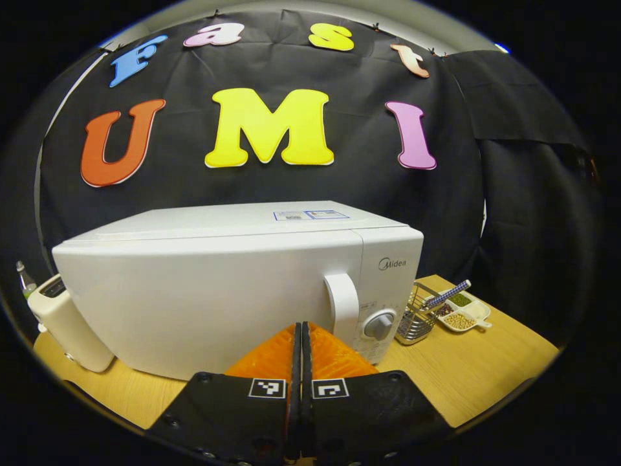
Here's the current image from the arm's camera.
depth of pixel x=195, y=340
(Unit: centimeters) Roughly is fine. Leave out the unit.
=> 14
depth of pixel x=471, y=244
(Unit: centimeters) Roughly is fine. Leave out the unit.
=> 69
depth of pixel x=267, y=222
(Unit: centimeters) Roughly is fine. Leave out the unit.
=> 20
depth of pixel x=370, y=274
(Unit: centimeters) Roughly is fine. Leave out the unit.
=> 17
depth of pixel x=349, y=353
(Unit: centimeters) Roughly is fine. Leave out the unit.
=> 10
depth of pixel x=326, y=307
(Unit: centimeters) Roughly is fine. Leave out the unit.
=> 17
